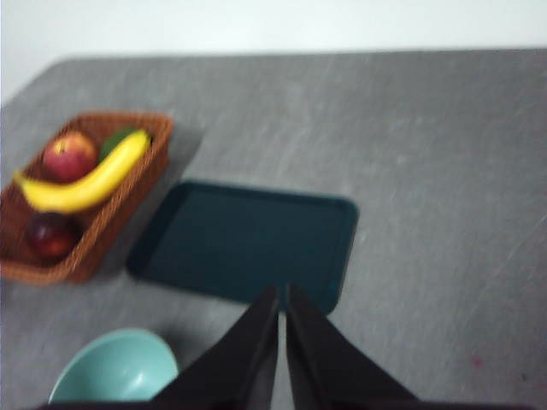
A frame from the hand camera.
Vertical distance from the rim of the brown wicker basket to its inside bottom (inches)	2.1 inches
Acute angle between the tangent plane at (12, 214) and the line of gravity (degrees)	15 deg
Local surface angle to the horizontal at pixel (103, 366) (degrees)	60 deg
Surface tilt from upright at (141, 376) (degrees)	63 deg
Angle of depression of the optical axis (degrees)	49 deg
